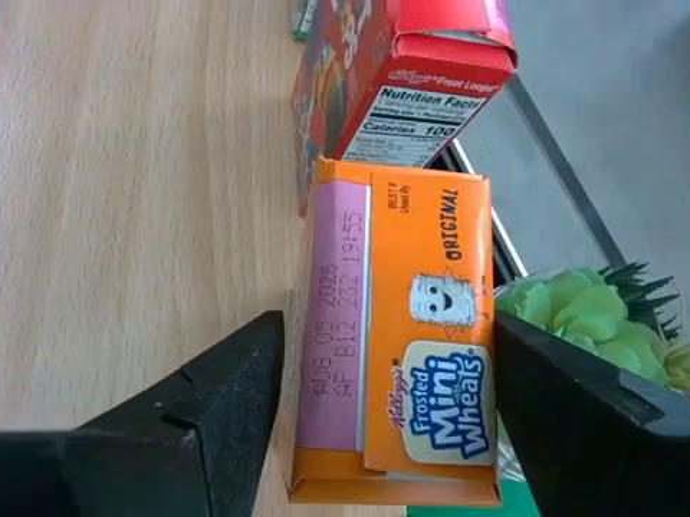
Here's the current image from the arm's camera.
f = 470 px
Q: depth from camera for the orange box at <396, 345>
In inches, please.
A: 3.7in.
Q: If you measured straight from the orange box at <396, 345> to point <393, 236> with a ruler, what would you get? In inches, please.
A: 0.9in.
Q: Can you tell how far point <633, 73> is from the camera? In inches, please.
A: 75.0in.
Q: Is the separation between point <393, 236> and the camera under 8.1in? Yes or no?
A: Yes.
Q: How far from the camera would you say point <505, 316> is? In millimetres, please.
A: 100mm.
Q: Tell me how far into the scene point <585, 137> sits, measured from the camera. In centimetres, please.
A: 169.6cm.
